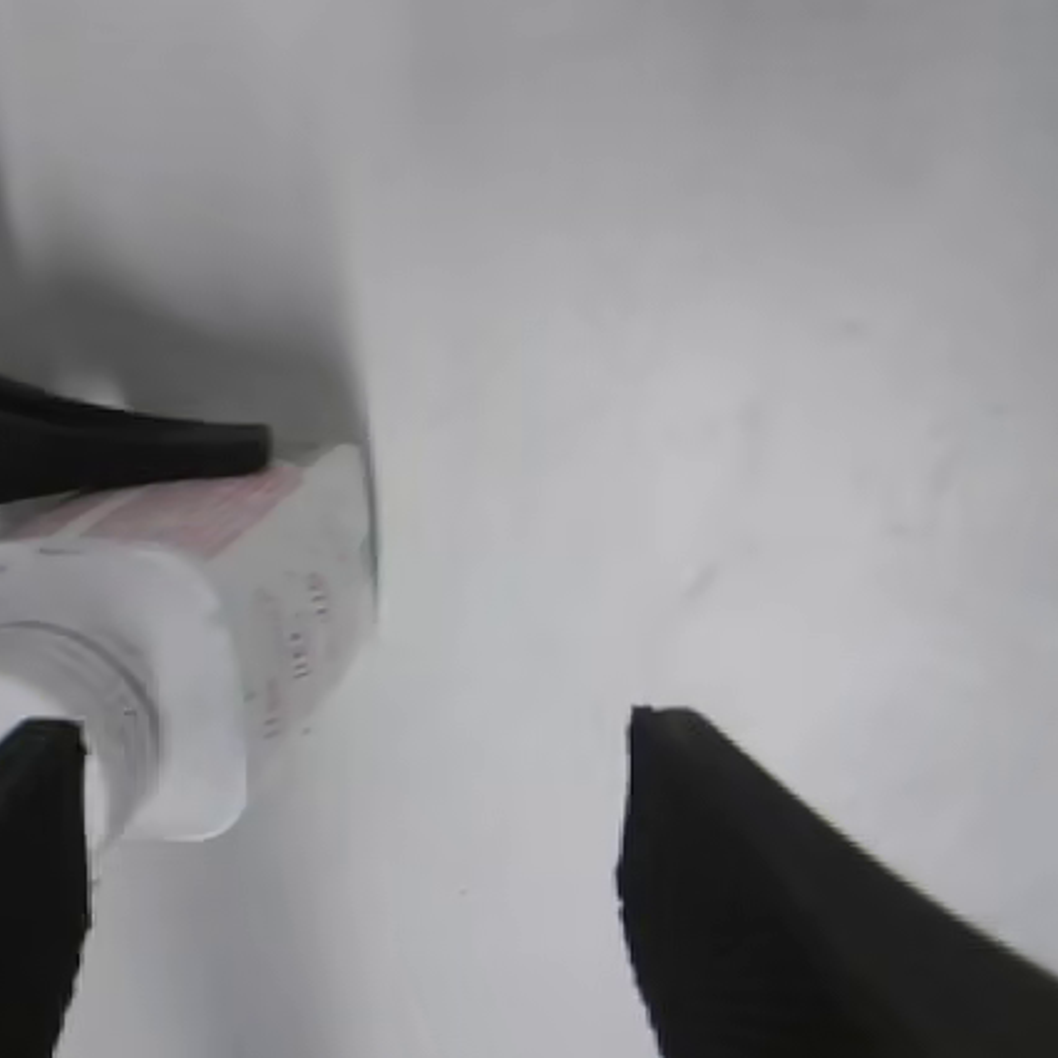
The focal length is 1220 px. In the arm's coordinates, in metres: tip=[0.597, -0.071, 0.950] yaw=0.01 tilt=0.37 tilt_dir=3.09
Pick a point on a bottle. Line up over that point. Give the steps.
Bottle: at (182, 619)
Where the gripper would land: (613, 389)
Error right in the picture ~ -0.054 m
Error up in the picture ~ -0.018 m
Picture right, in the arm's axes = (cos(yaw), sin(yaw)) = (cos(0.01), sin(0.01)) = (1.000, 0.010)
Picture up, in the arm's axes = (-sin(yaw), cos(yaw)) = (-0.010, 1.000)
Move = error right * picture right + error up * picture up = -0.054 * (1.000, 0.010) + (-0.018) * (-0.010, 1.000) = (-0.054, -0.019) m
Target = tip + move = (0.597, -0.071) + (-0.054, -0.019) = (0.543, -0.090) m
Distance to move = sqrt((-0.054)**2 + (-0.019)**2) = 0.057 m
Lined up before the move (within 0.02 m)? 0.057 >= 0.02, so no
